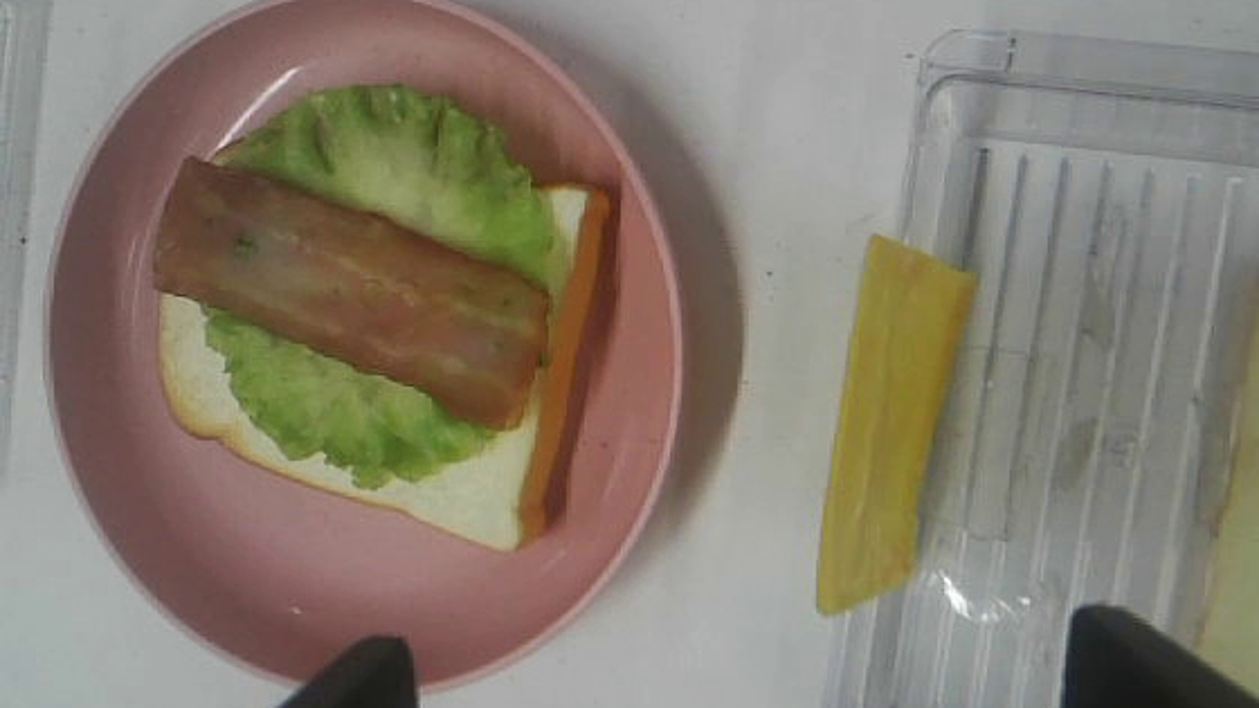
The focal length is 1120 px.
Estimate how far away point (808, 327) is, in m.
0.337
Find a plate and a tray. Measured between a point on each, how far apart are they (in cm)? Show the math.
Plate: pixel (277, 569), depth: about 36.7 cm
Tray: pixel (1116, 183), depth: about 31.5 cm
Gap in the image plane: about 27.9 cm
Depth gap = 36.7 - 31.5 = 5.2 cm
Straight-line distance = sqrt(gap in the image plane^2 + depth gap^2) = sqrt(27.9^2 + 5.2^2) = 28.4 cm
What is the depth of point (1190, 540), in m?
0.315
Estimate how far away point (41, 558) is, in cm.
40.4
